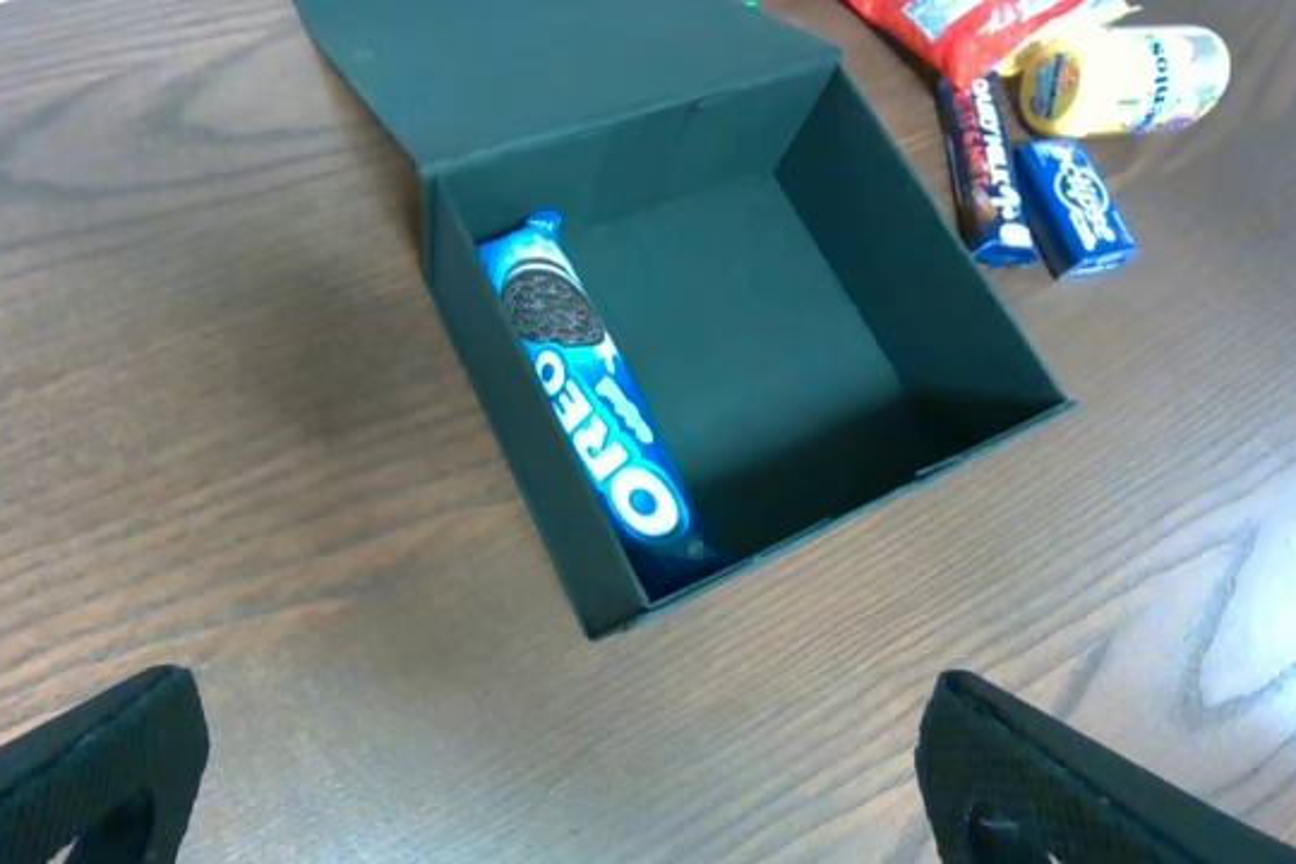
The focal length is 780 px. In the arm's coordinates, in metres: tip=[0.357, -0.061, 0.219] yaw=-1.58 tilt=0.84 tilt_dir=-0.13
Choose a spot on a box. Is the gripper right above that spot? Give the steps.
Box: at (663, 118)
Going straight down, the gripper lands at: (469, 730)
Gap right in the image: about 0.068 m
Gap up in the image: about 0.248 m
Image right, in the arm's axes = (cos(yaw), sin(yaw)) = (cos(-1.58), sin(-1.58)) = (-0.009, -1.000)
Image up, in the arm's axes = (-sin(yaw), cos(yaw)) = (1.000, -0.009)
Move = gap right * image right + gap up * image up = 0.068 * (-0.009, -1.000) + 0.248 * (1.000, -0.009) = (0.247, -0.070) m
New position = tip + move = (0.357, -0.061) + (0.247, -0.070) = (0.604, -0.131) m
Length of the move = sqrt(0.247^2 + (-0.070)^2) = 0.257 m
Lined up (within 0.02 m)? 0.257 >= 0.02, so no
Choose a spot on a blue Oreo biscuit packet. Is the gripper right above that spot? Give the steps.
Blue Oreo biscuit packet: at (1086, 238)
Going straight down, the gripper lands at: (469, 730)
Gap right in the image: about 0.309 m
Gap up in the image: about 0.244 m
Image right, in the arm's axes = (cos(yaw), sin(yaw)) = (cos(-1.58), sin(-1.58)) = (-0.009, -1.000)
Image up, in the arm's axes = (-sin(yaw), cos(yaw)) = (1.000, -0.009)
Move = gap right * image right + gap up * image up = 0.309 * (-0.009, -1.000) + 0.244 * (1.000, -0.009) = (0.241, -0.311) m
New position = tip + move = (0.357, -0.061) + (0.241, -0.311) = (0.598, -0.372) m
Length of the move = sqrt(0.241^2 + (-0.311)^2) = 0.393 m
Lined up (within 0.02 m)? 0.393 >= 0.02, so no
